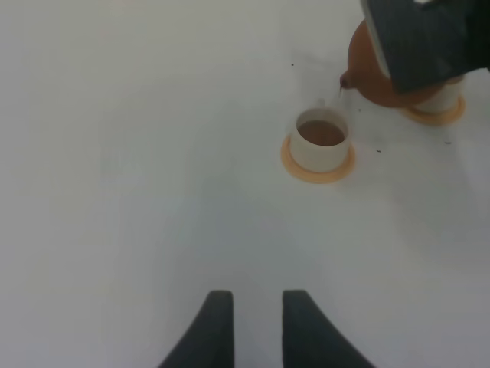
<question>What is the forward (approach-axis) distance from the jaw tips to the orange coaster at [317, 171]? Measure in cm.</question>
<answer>26.3 cm</answer>
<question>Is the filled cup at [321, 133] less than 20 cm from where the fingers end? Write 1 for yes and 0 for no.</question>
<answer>0</answer>
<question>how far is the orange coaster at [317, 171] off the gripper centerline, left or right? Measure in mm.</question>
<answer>Right 56 mm</answer>
